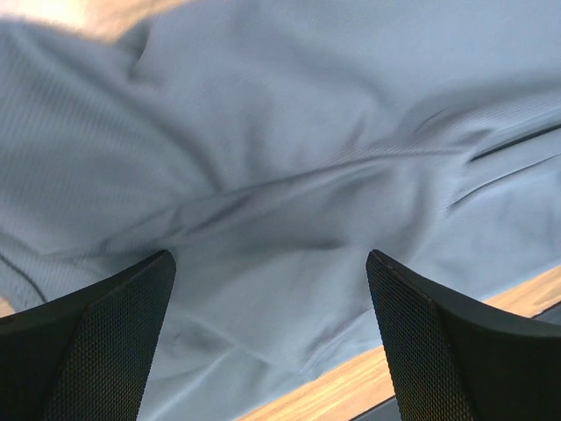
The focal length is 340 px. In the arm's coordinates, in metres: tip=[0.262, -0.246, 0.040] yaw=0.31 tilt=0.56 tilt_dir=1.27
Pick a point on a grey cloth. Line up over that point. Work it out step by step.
Grey cloth: at (269, 140)
Spot straight below the gripper: (253, 234)
Error right in the picture: about 0.008 m
Error up in the picture: about 0.046 m
Picture right, in the arm's axes = (cos(yaw), sin(yaw)) = (cos(0.31), sin(0.31)) = (0.952, 0.305)
Picture up, in the arm's axes = (-sin(yaw), cos(yaw)) = (-0.305, 0.952)
Move = error right * picture right + error up * picture up = 0.008 * (0.952, 0.305) + 0.046 * (-0.305, 0.952) = (-0.006, 0.046) m
Goal = tip + move = (0.262, -0.246) + (-0.006, 0.046) = (0.256, -0.200) m
Length of the move = sqrt((-0.006)^2 + 0.046^2) = 0.046 m
Lined up already (within 0.02 m)? 0.046 >= 0.02, so no
